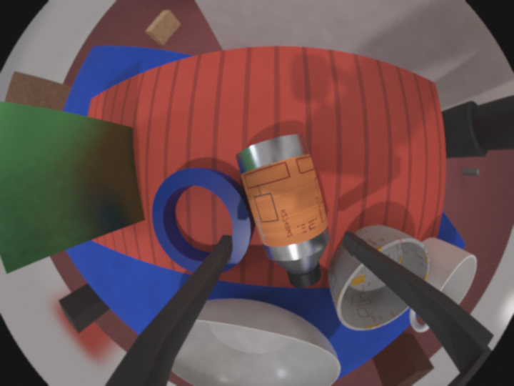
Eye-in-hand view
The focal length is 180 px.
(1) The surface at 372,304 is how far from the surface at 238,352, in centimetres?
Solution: 20.9
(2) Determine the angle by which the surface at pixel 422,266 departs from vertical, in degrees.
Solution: 0
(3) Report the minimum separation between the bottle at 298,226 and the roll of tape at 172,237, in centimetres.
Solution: 0.5
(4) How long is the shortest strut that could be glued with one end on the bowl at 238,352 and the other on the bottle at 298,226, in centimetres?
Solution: 2.6
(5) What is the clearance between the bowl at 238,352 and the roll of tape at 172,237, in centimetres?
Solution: 2.6
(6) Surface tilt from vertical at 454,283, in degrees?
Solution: 1
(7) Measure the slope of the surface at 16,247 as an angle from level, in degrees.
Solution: 90
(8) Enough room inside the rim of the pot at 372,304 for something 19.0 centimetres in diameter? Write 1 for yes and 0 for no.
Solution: 0
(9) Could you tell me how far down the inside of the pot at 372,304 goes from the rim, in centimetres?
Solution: 4.7
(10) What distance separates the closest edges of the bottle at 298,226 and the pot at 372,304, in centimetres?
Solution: 1.4
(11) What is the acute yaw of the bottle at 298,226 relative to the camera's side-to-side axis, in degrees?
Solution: 73
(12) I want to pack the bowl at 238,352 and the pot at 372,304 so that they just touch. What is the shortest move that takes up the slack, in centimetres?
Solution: 2.1
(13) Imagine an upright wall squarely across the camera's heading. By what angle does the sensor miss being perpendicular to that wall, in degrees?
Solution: 10
